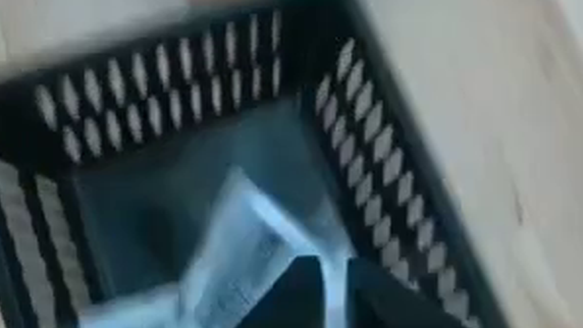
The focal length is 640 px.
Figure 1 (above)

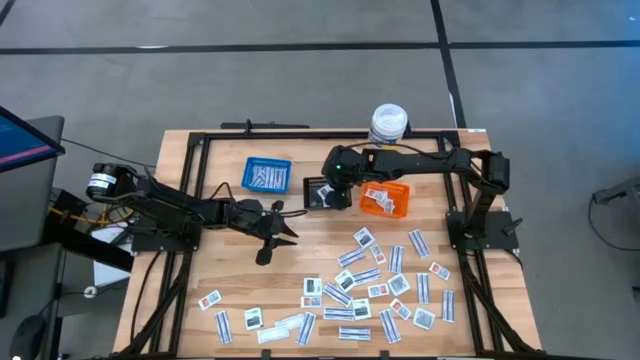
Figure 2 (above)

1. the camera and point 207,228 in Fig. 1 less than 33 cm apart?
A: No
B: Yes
B: Yes
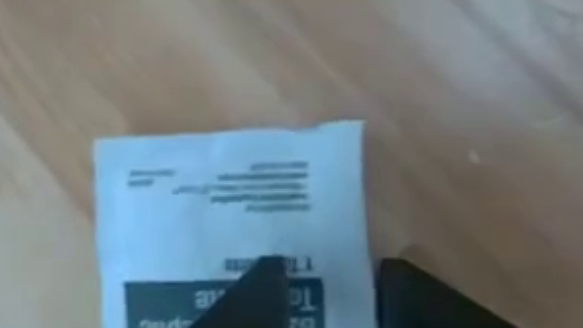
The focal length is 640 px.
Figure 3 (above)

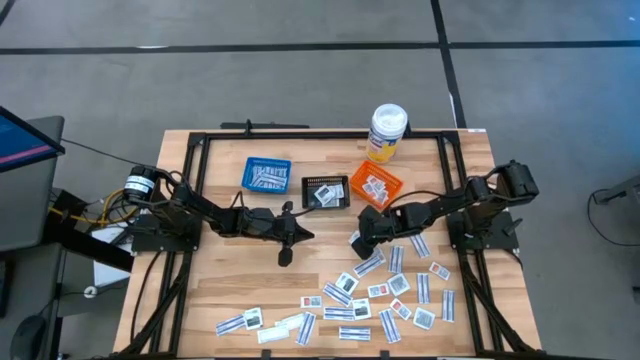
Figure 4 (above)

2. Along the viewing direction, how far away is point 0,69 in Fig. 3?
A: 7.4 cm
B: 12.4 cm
B: 12.4 cm
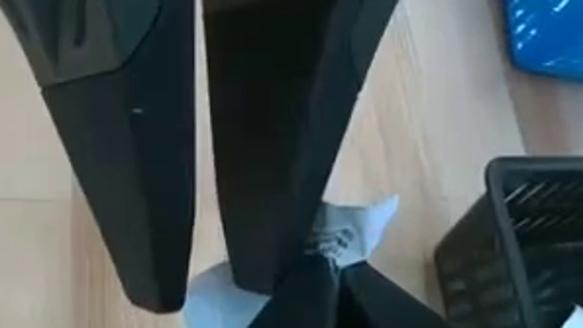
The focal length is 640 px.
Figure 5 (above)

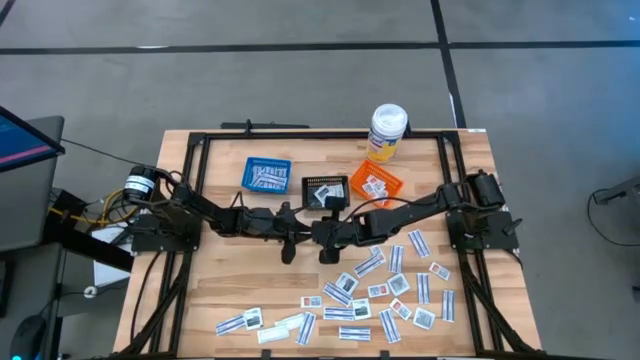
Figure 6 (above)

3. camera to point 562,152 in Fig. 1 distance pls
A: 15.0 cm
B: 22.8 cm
B: 22.8 cm
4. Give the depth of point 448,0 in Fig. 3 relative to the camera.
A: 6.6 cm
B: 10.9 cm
B: 10.9 cm
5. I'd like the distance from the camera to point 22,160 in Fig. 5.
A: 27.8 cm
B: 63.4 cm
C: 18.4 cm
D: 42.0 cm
C: 18.4 cm
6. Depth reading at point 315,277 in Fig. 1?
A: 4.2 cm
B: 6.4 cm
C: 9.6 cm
C: 9.6 cm
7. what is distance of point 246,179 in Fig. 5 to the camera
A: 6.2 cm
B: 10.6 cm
B: 10.6 cm
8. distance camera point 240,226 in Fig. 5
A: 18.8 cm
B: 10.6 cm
B: 10.6 cm
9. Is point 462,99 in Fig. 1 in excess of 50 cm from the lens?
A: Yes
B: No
B: No
